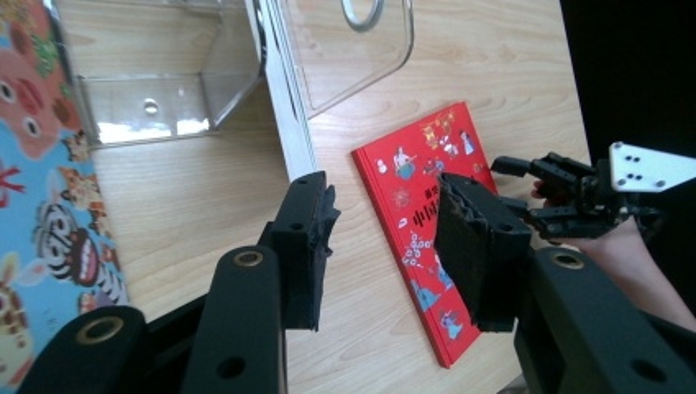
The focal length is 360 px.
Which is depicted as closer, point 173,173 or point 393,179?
point 173,173

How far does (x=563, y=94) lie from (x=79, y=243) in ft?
2.17

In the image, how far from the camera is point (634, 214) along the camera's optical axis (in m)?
0.36

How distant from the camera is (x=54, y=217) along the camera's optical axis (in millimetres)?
174

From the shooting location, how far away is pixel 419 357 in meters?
0.36

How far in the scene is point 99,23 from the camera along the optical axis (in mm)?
242

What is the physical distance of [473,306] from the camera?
84mm

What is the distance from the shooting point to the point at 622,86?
3.488ft

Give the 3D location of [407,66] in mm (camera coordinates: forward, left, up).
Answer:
(395, -67, 145)

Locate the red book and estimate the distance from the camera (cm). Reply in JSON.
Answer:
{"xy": [419, 222], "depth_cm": 36.6}

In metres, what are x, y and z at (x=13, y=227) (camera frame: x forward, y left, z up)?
(0.144, 0.136, -0.012)

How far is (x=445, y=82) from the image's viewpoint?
426 mm

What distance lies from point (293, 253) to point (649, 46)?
4.411 feet

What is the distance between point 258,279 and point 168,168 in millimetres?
224

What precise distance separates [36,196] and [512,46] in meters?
0.56

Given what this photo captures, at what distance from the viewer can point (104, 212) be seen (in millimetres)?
229

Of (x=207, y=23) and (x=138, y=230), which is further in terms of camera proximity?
(x=207, y=23)
